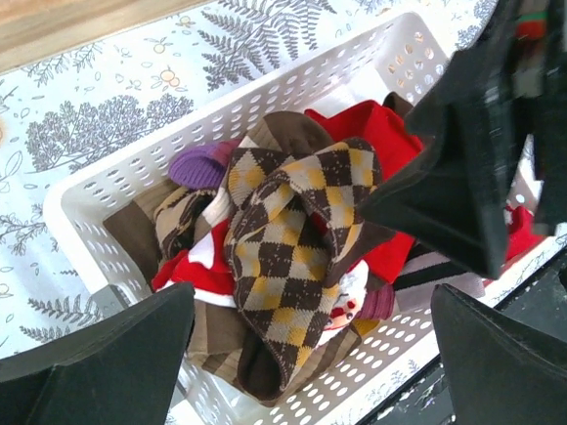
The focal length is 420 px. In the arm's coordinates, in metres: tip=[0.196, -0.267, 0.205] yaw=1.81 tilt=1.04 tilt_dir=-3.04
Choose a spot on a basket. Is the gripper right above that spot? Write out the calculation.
Basket: pixel (388, 59)
Where the gripper would land: (271, 295)
Error right in the image ~ 0.102 m
Error up in the image ~ 0.204 m
Image right, in the arm's axes = (cos(yaw), sin(yaw)) = (cos(1.81), sin(1.81)) = (-0.237, 0.972)
Image up, in the arm's axes = (-sin(yaw), cos(yaw)) = (-0.972, -0.237)
Move = error right * image right + error up * image up = 0.102 * (-0.237, 0.972) + 0.204 * (-0.972, -0.237) = (-0.222, 0.051) m
Target = tip + move = (0.196, -0.267) + (-0.222, 0.051) = (-0.026, -0.216) m
Distance to move = sqrt((-0.222)**2 + 0.051**2) = 0.228 m
Lined up (within 0.02 m)? 0.228 >= 0.02, so no
